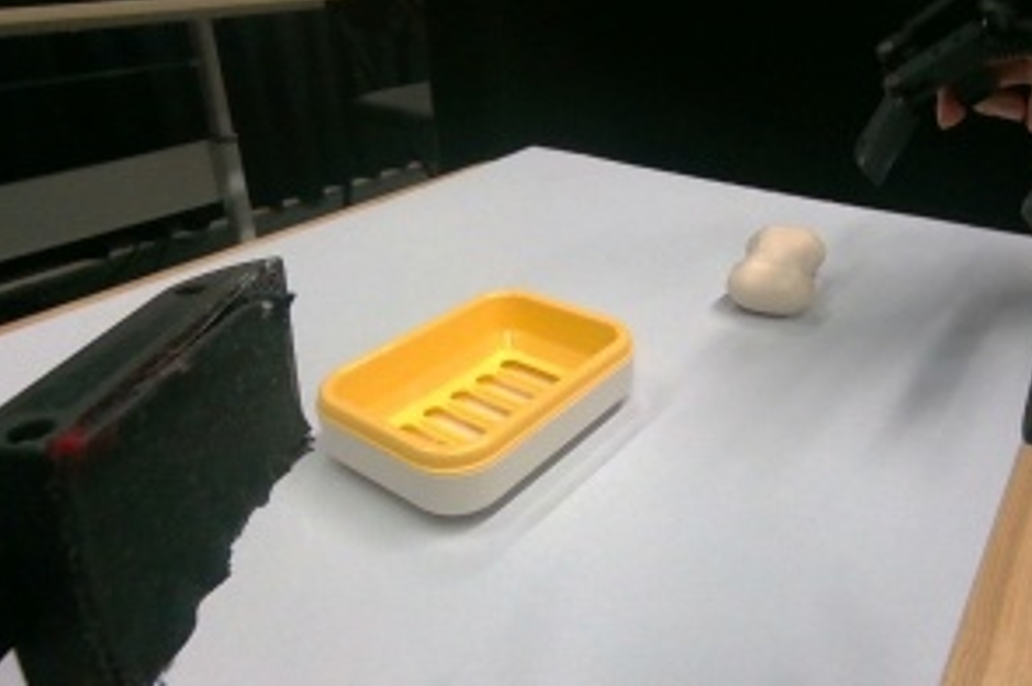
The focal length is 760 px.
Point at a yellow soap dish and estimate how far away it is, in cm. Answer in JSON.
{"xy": [477, 390], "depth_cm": 36.7}
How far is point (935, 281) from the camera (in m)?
0.493
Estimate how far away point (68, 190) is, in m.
1.677
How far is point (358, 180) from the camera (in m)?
2.416
